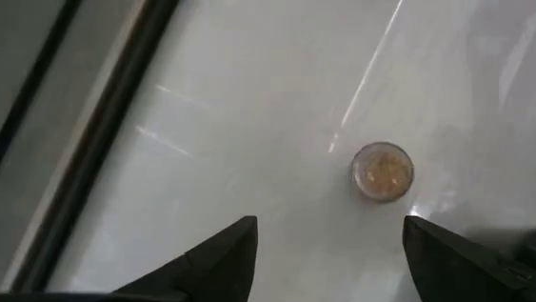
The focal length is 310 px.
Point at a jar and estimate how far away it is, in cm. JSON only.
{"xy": [383, 171], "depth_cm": 18.5}
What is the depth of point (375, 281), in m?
0.235
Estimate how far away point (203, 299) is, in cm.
6.4
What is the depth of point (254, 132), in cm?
25.3
